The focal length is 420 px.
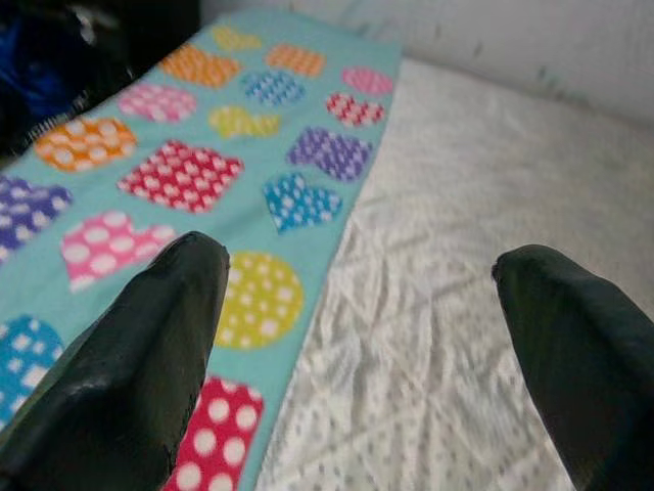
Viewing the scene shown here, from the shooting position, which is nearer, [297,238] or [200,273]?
[200,273]

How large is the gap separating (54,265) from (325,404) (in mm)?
326

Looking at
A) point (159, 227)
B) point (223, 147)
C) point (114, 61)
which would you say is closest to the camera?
point (159, 227)

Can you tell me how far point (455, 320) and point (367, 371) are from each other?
142mm

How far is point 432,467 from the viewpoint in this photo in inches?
14.93

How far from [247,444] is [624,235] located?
2.334 feet

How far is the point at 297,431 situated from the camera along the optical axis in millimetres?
379

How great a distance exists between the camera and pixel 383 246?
57.9 cm

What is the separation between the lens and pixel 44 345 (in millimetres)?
383

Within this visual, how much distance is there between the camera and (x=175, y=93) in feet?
2.422

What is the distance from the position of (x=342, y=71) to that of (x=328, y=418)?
0.799 meters

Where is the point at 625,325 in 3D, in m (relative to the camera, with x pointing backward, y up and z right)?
(-0.064, -0.013, 0.046)

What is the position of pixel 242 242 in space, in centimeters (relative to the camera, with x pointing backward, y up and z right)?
(-52.3, -0.1, -11.0)

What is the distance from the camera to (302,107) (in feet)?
2.627

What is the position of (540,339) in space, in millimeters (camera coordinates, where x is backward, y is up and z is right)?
(-83, -19, 42)

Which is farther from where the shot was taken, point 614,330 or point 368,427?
point 368,427

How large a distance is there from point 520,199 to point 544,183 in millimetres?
101

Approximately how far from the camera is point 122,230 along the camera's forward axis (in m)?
0.498

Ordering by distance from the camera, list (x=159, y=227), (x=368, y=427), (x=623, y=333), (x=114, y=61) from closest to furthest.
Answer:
1. (x=623, y=333)
2. (x=368, y=427)
3. (x=159, y=227)
4. (x=114, y=61)

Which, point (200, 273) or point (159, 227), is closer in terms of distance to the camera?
point (200, 273)

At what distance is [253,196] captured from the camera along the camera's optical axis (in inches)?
23.20

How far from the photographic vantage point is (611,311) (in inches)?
2.65

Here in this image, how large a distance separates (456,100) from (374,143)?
34.6 centimetres
